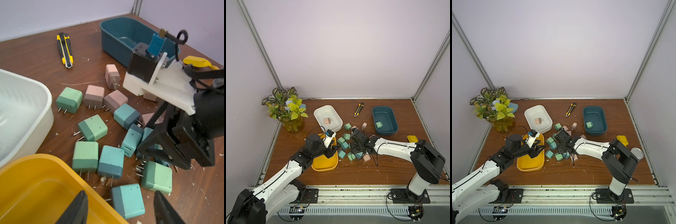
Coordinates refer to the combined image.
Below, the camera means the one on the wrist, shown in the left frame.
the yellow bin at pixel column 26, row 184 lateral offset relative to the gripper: 13.5 centimetres to the left.
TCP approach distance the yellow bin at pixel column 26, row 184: 6.3 centimetres.
